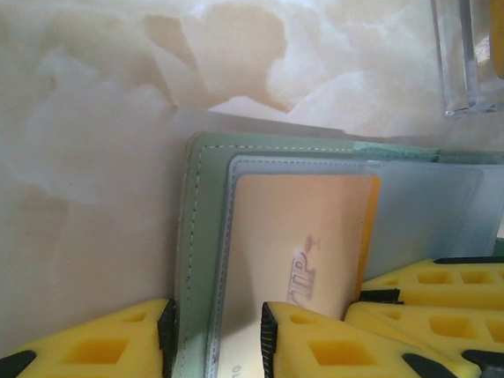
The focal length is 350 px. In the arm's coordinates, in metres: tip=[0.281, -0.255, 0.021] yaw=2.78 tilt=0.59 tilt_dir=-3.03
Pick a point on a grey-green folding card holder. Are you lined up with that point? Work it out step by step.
Grey-green folding card holder: pixel (467, 187)
Where the gripper would land: (218, 316)
Gap right in the picture: about 0.126 m
Gap up in the picture: about 0.025 m
Picture right, in the arm's axes = (cos(yaw), sin(yaw)) = (cos(2.78), sin(2.78)) = (-0.935, 0.354)
Picture up, in the arm's axes = (-sin(yaw), cos(yaw)) = (-0.354, -0.935)
Move = gap right * picture right + gap up * picture up = 0.126 * (-0.935, 0.354) + 0.025 * (-0.354, -0.935) = (-0.127, 0.021) m
New position = tip + move = (0.281, -0.255) + (-0.127, 0.021) = (0.154, -0.234) m
Length of the move = sqrt((-0.127)^2 + 0.021^2) = 0.129 m
Lined up (within 0.02 m)? 0.129 >= 0.02, so no
